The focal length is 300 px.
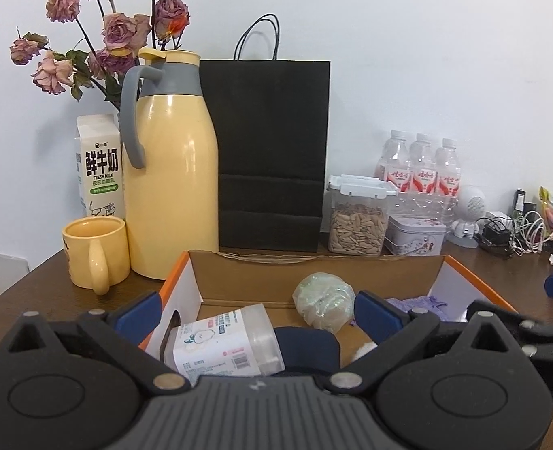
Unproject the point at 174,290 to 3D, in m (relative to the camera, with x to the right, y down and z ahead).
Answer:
(-0.092, 0.060, 0.258)

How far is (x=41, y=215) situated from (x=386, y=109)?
2.895ft

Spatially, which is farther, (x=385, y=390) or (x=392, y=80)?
(x=392, y=80)

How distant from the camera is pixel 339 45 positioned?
20.55 inches

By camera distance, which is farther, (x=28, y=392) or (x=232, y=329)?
(x=232, y=329)

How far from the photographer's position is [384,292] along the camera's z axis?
1.166 feet

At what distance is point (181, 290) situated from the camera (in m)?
0.28

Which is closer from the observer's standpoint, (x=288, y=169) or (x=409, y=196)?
(x=288, y=169)

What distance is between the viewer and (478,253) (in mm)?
547

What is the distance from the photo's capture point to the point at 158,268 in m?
0.38

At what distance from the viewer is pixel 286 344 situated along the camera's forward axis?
0.822 ft

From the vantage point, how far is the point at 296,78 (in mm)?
444

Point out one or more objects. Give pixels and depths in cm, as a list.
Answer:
- yellow thermos jug [172,175]: 35.6 cm
- yellow mug [95,250]: 31.1 cm
- black paper bag [269,151]: 48.4 cm
- open cardboard box [247,279]: 33.8 cm
- small tin [415,236]: 50.1 cm
- pale green crinkly ball [324,301]: 28.6 cm

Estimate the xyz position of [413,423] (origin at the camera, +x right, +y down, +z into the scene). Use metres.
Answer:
(0.027, 0.038, 0.044)

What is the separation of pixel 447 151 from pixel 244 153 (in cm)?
42.5

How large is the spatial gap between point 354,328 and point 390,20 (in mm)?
594

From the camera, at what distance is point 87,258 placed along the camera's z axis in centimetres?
32.3

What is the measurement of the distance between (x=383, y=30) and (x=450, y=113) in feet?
0.76
